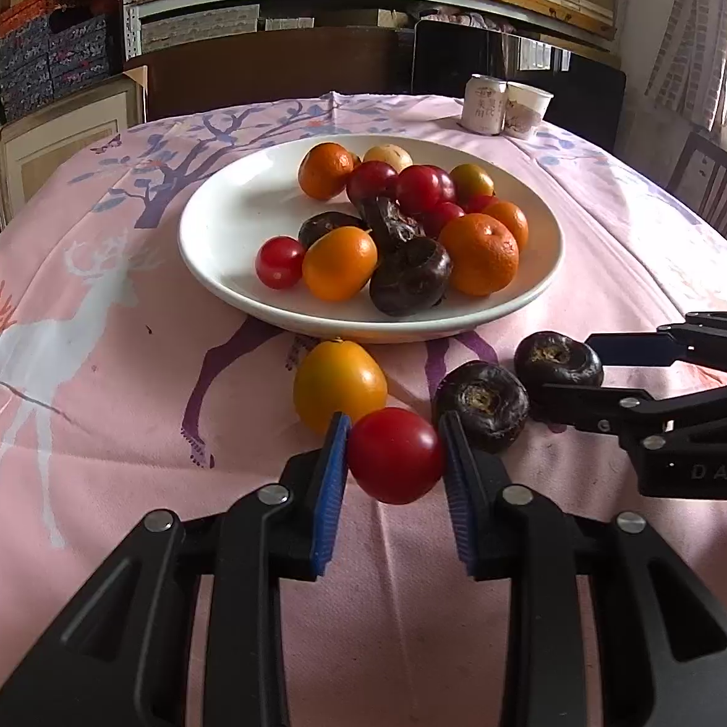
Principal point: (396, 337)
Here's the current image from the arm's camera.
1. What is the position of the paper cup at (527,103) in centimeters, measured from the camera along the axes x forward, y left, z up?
[47.4, -20.2, 34.2]
